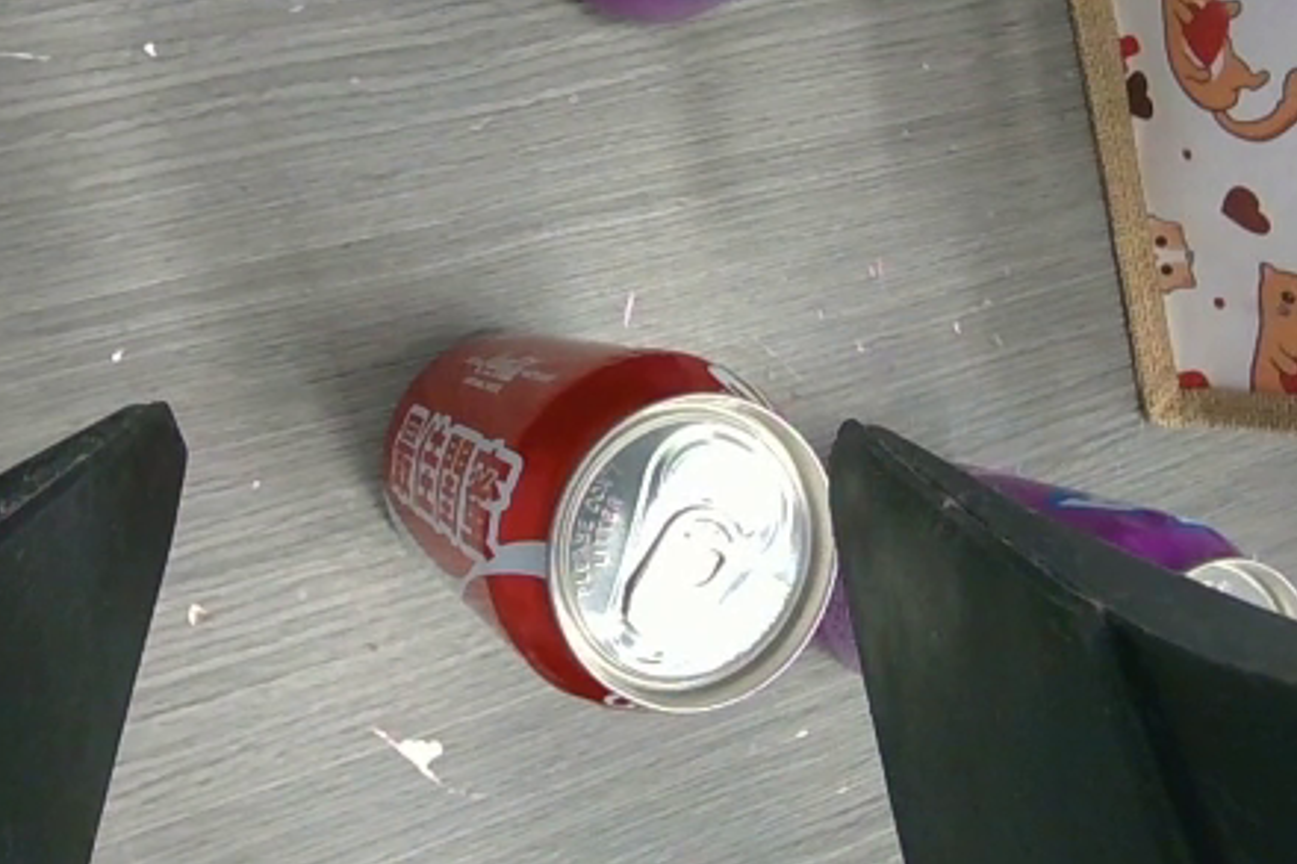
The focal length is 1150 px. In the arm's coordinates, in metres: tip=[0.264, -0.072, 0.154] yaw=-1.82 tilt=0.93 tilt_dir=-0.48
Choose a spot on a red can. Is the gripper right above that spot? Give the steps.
Red can: pixel (620, 505)
Where the gripper would land: (331, 376)
Offset right in the image ≈ 0.029 m
Offset up in the image ≈ -0.014 m
Image right, in the arm's axes = (cos(yaw), sin(yaw)) = (cos(-1.82), sin(-1.82)) = (-0.247, -0.969)
Image up, in the arm's axes = (-sin(yaw), cos(yaw)) = (0.969, -0.247)
Move = offset right · image right + offset up · image up = 0.029 · (-0.247, -0.969) + (-0.014) · (0.969, -0.247) = (-0.021, -0.025) m
New position = tip + move = (0.264, -0.072) + (-0.021, -0.025) = (0.243, -0.097) m
Length of the move = √((-0.021)² + (-0.025)²) = 0.033 m
Lined up (within 0.02 m)? 0.033 ≥ 0.02, so no
